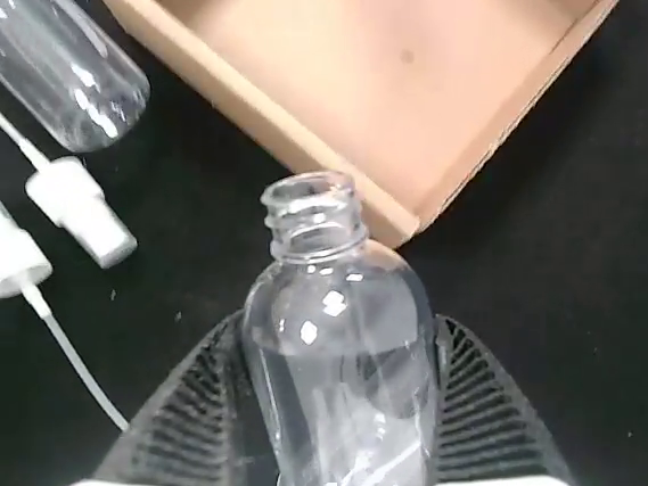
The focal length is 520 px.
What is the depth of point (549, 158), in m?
0.24
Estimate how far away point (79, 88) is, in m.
0.20
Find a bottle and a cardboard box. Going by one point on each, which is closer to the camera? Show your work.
Bottle: at (339, 330), depth ≈ 11.0 cm
Cardboard box: at (399, 93), depth ≈ 23.9 cm
Depths: 11.0 < 23.9
Answer: bottle
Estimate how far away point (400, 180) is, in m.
0.23
